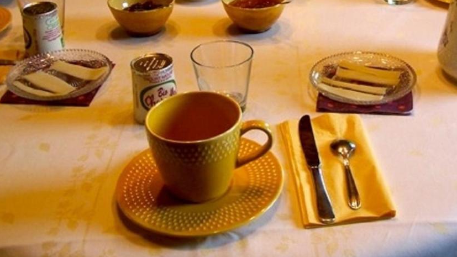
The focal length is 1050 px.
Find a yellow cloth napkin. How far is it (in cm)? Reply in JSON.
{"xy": [336, 171], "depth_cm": 117.5}
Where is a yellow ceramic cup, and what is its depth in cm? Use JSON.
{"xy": [200, 143], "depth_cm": 106.5}
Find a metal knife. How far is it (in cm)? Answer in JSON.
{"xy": [315, 170], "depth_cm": 116.8}
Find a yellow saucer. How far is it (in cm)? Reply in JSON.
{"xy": [198, 216], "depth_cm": 109.4}
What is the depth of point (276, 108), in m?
1.295
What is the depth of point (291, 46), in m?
1.457
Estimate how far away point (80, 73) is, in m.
1.357
